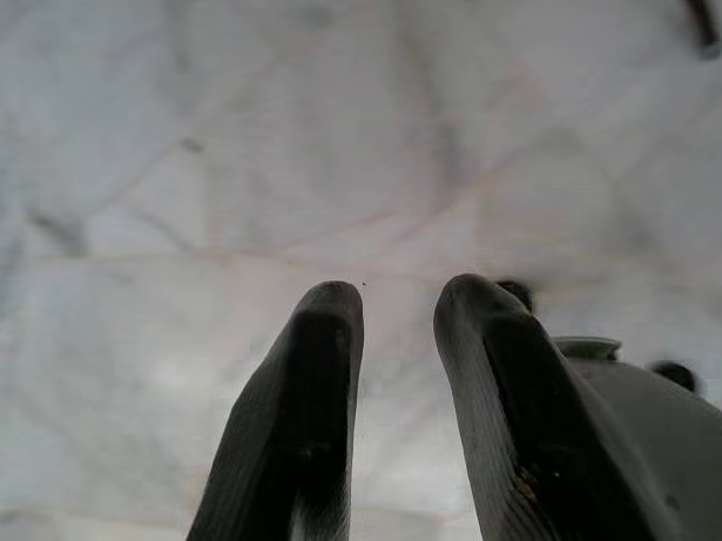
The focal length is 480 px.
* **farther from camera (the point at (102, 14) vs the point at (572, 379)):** the point at (102, 14)
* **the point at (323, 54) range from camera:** 74.0 centimetres
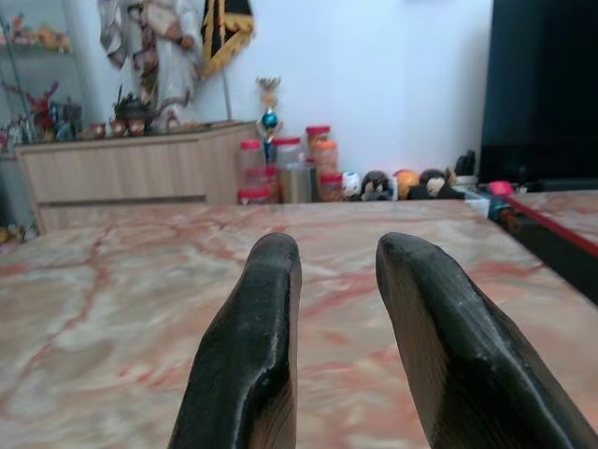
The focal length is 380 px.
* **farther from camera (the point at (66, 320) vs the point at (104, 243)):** the point at (104, 243)
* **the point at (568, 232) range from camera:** 60.0 centimetres
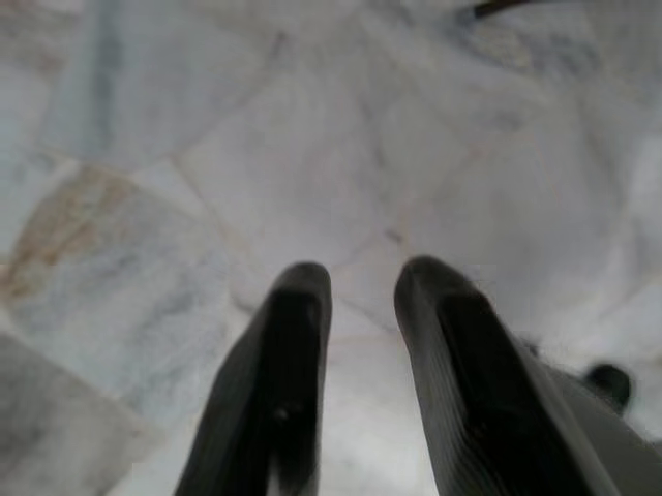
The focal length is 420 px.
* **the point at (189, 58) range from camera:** 77.1 centimetres
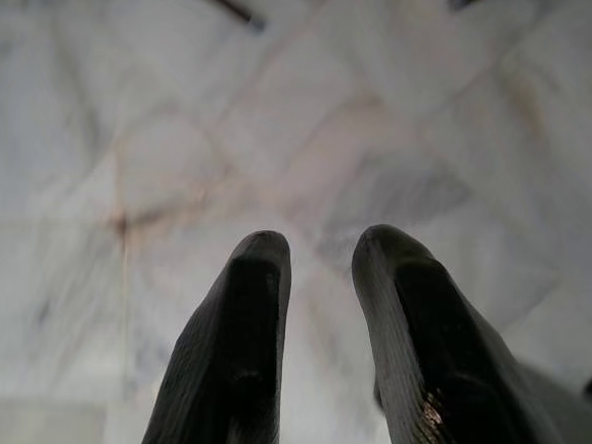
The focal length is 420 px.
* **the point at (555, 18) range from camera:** 81.3 centimetres
